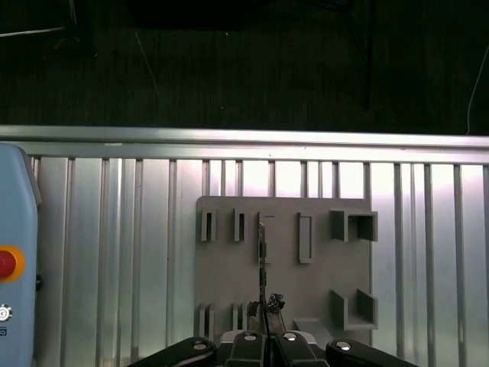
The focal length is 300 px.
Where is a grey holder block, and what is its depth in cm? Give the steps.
Position in the image: (354, 313)
Opposite edges: (331, 310), (377, 310)
Size in pixels = 377 - 331 = 46 px
True size: about 4.9 cm
Distance from the camera = focal length * true size / size in pixels = 300 * 4.9 / 46 = 32.0 cm
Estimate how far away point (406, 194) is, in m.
0.374
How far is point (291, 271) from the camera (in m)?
0.354
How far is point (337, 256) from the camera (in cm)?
35.8
